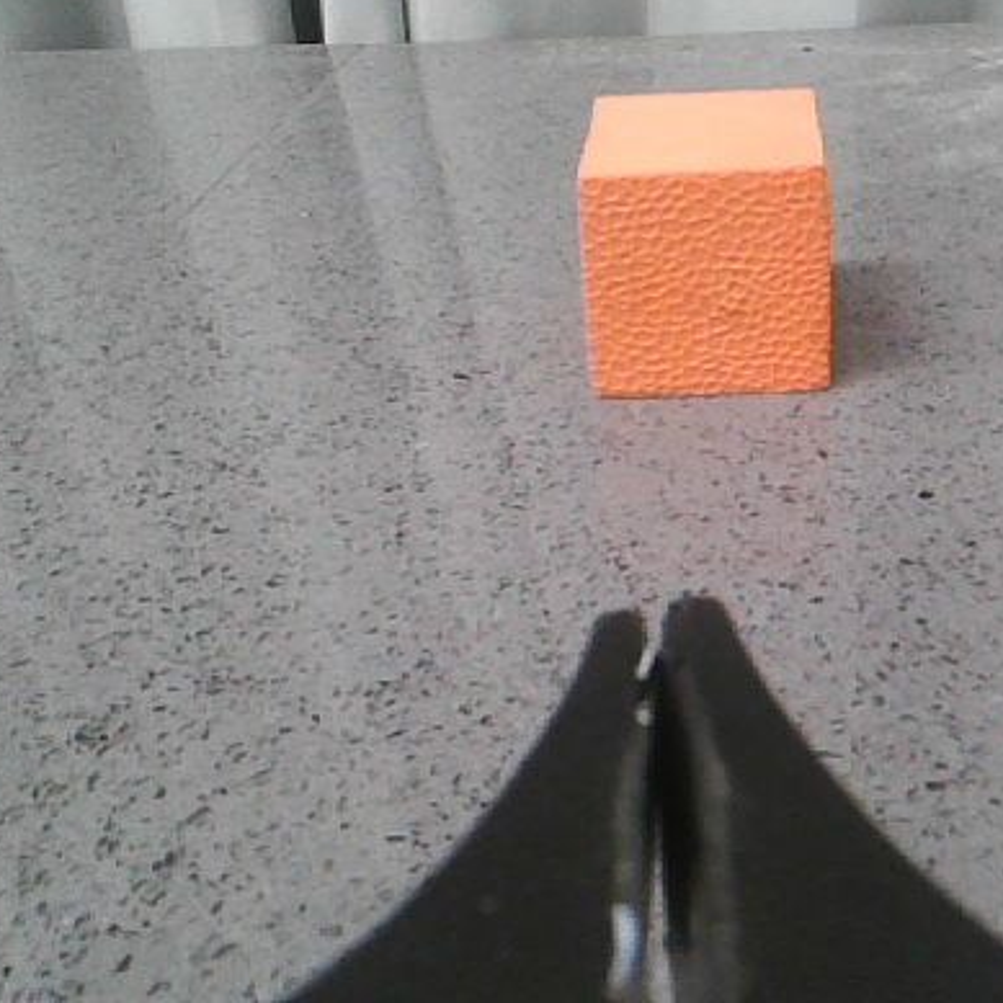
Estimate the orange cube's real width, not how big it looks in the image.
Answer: 58 millimetres.
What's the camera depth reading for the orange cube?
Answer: 293 millimetres.
